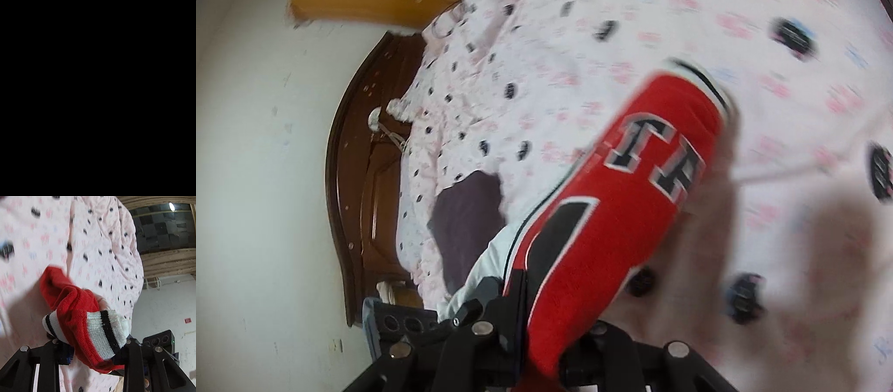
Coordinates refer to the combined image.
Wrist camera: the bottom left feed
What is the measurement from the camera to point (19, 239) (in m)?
0.13

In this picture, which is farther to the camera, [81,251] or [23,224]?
[81,251]

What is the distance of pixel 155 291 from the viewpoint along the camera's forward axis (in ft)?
6.59

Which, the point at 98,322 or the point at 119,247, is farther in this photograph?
the point at 119,247

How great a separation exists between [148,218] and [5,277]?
2.12 meters

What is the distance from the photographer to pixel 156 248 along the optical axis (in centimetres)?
178.7

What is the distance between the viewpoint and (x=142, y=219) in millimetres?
1479

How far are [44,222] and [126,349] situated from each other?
277 mm

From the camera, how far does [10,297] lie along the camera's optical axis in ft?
0.37

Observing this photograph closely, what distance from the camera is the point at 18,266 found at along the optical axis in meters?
0.13

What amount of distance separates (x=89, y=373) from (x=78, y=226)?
0.47m

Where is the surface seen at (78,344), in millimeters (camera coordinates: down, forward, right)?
(37, 73, -14)

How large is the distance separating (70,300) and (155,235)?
7.141ft

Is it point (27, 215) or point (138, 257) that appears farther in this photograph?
point (138, 257)

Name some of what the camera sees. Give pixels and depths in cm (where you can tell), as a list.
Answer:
- pink patterned bedsheet [19,244]: 13.2 cm
- red knit sweater [75,308]
- crumpled quilt [107,244]: 59.9 cm
- dark window [166,228]

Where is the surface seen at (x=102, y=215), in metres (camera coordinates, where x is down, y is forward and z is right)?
(-0.474, 0.534, 0.038)

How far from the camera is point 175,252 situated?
63.01 inches

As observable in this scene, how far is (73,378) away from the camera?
0.596 ft
